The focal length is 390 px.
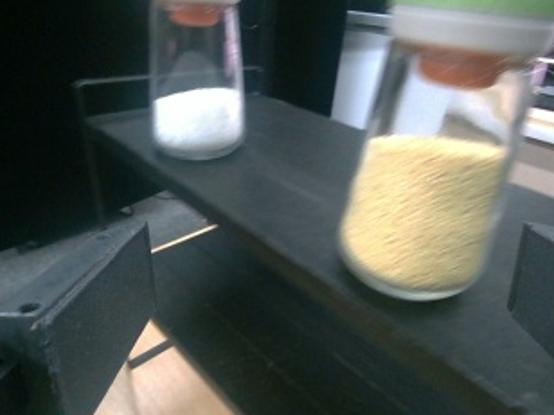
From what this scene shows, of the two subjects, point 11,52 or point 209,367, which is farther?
point 11,52

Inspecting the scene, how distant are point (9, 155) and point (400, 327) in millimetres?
1440

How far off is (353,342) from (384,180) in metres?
0.209

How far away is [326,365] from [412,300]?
0.158 metres

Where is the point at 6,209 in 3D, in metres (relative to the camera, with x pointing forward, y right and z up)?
(1.344, -0.901, -0.007)

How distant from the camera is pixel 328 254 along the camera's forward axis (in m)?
0.203

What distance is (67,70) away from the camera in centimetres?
125.4

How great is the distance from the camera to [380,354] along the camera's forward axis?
323 mm

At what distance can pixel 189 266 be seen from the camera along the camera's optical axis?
1.352ft

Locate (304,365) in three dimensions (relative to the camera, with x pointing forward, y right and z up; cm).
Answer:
(31.0, 2.3, -12.6)

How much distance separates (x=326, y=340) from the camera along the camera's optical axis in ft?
1.092

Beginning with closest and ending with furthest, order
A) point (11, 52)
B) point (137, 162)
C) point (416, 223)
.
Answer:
point (416, 223) < point (137, 162) < point (11, 52)

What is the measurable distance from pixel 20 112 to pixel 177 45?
48.17 inches

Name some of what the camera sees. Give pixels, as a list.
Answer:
- green lid [481, 4]

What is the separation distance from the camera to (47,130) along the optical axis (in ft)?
4.264

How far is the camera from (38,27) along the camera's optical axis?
45.93 inches

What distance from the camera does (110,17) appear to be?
1255 millimetres

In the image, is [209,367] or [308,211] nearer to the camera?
[308,211]
